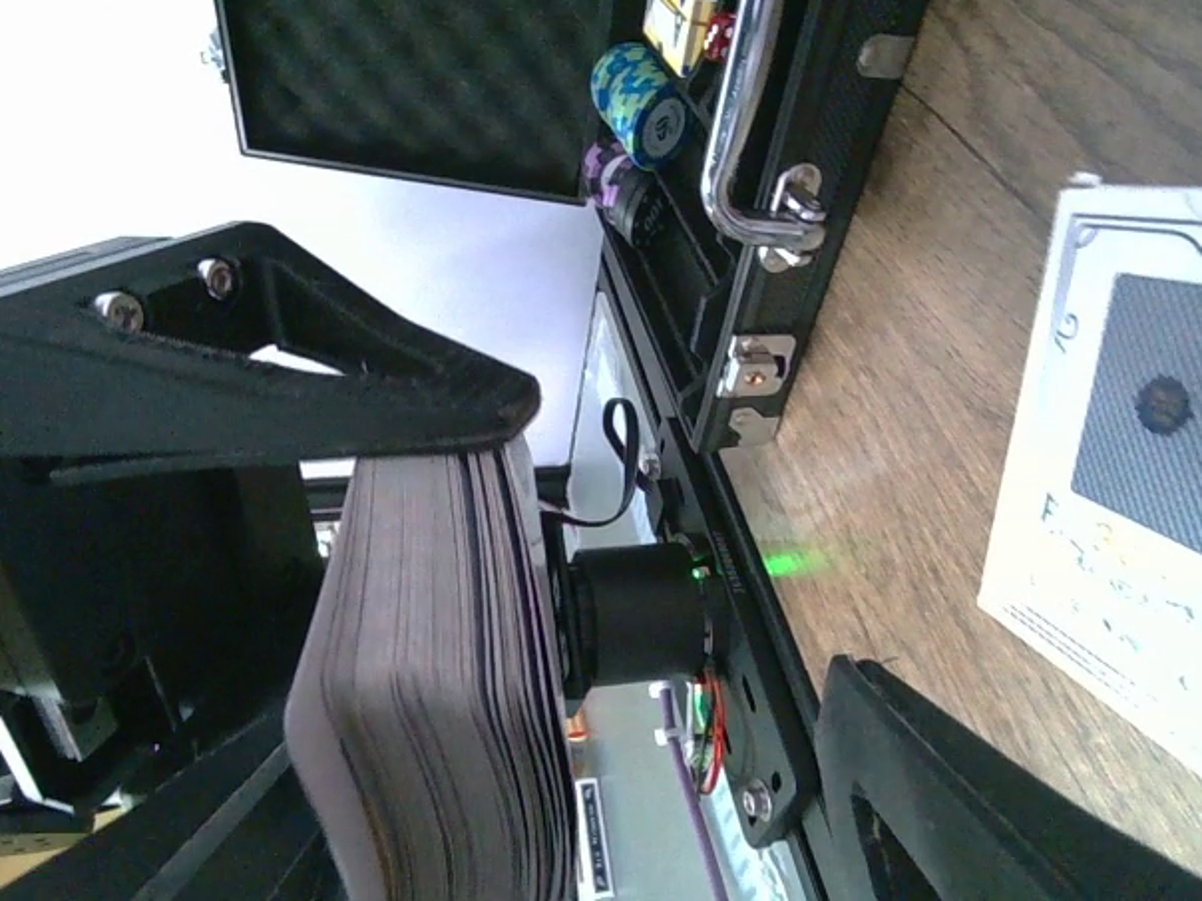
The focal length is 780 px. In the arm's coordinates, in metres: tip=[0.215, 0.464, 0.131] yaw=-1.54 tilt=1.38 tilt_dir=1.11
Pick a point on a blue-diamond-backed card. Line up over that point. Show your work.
Blue-diamond-backed card: pixel (1107, 557)
Spot straight below the gripper: right of the image
Offset right in the image ≈ -0.021 m
Offset up in the image ≈ 0.013 m
Image right, in the arm's axes = (cos(yaw), sin(yaw)) = (cos(-1.54), sin(-1.54)) = (0.031, -1.000)
Image up, in the arm's axes = (-sin(yaw), cos(yaw)) = (1.000, 0.031)
Move = offset right × image right + offset up × image up = -0.021 × (0.031, -1.000) + 0.013 × (1.000, 0.031) = (0.012, 0.021) m
New position = tip + move = (0.215, 0.464) + (0.012, 0.021) = (0.227, 0.485) m
Length of the move = √(0.012² + 0.021²) = 0.024 m
Already lined up (within 0.02 m)? 0.024 ≥ 0.02, so no
